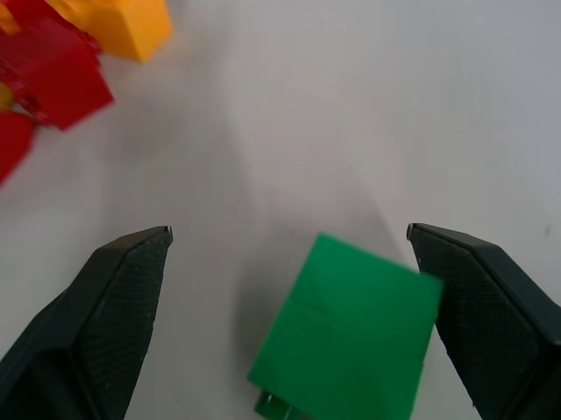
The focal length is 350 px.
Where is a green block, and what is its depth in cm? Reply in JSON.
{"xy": [342, 354], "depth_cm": 7.5}
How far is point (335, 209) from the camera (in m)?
0.126
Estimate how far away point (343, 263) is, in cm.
8.6
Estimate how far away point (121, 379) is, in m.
0.068
